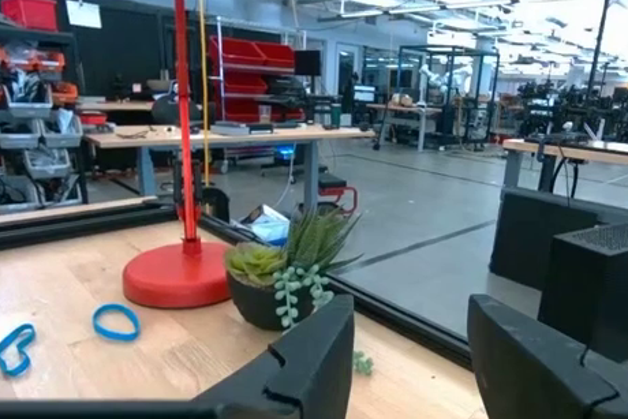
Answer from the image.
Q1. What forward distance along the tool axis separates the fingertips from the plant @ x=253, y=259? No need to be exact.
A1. 30 centimeters

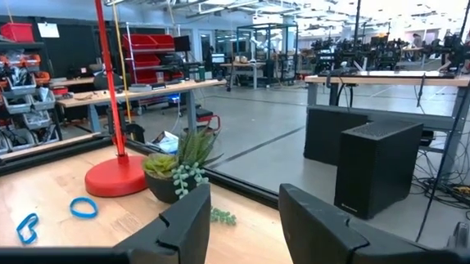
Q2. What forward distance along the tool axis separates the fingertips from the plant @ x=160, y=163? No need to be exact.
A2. 30 centimeters

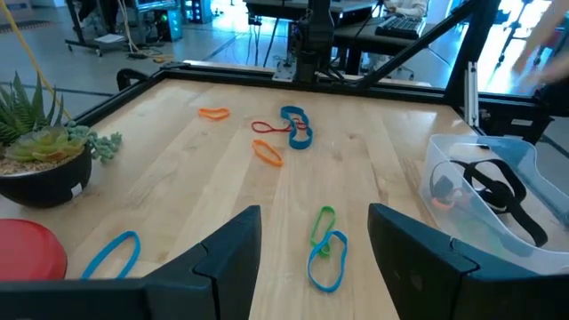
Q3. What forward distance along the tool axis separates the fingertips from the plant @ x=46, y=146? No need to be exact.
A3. 19 centimeters

